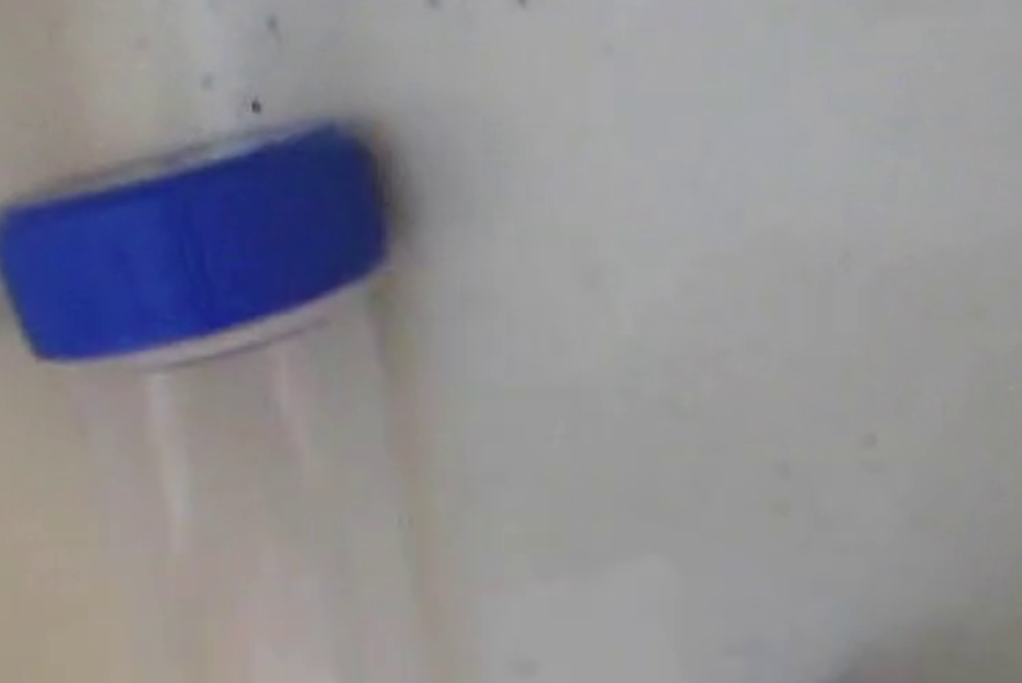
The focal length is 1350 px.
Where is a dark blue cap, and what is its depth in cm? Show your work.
Position in the image: (195, 242)
Endpoints: (7, 298), (385, 203)
Size in pixels = √((385 - 7)² + (298 - 203)²) = 390 px
Actual size ≈ 3.1 cm
Depth = focal length × actual size / size in pixels = 1350 × 3.1 / 390 = 10.7 cm
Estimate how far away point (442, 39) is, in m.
0.114
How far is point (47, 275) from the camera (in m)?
0.104
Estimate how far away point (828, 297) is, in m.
0.108
